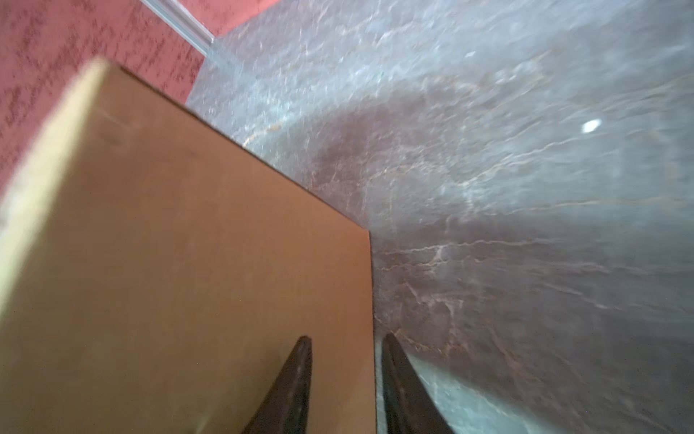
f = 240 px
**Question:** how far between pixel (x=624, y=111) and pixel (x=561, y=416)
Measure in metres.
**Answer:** 0.148

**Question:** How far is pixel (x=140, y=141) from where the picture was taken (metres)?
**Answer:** 0.069

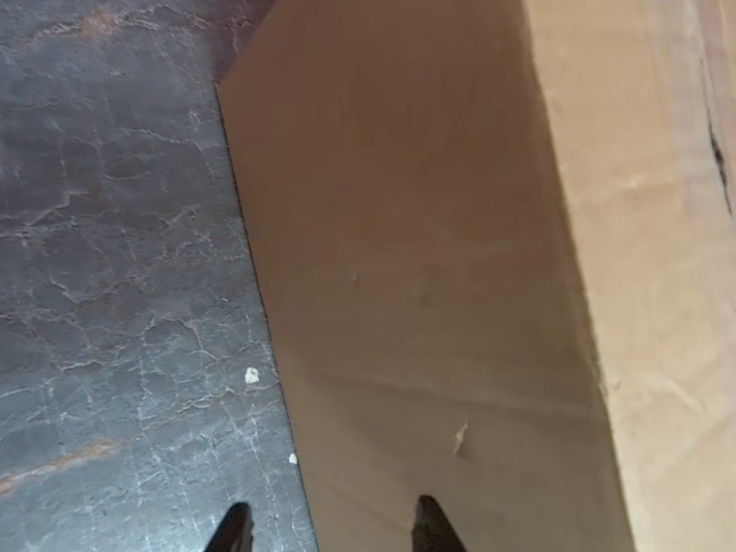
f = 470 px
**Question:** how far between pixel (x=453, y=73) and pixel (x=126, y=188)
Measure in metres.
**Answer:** 0.155

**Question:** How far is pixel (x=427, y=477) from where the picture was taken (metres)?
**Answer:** 0.144

